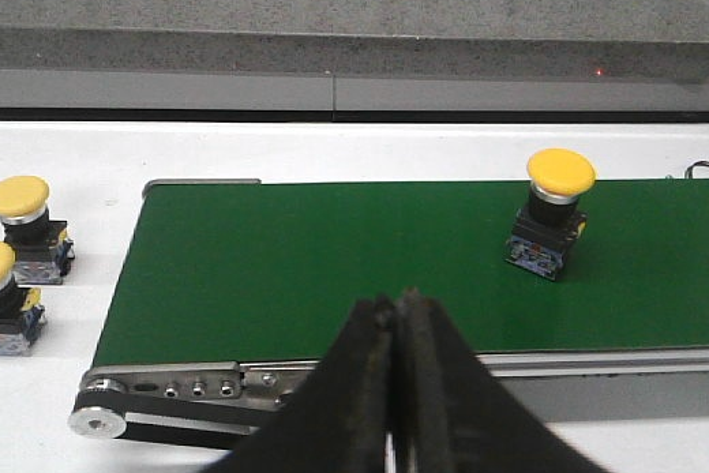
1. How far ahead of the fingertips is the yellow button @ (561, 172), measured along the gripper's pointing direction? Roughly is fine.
Only counting the approach direction, the yellow button @ (561, 172) is forward of the fingertip plane by 269mm.
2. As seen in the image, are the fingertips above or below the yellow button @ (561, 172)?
In the image, the fingertips are below the yellow button @ (561, 172).
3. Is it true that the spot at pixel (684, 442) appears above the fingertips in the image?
No.
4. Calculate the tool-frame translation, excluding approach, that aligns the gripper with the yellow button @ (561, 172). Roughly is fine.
The in-plane displacement from the gripper axis to the yellow button @ (561, 172) amounts to 101mm right and 54mm down.
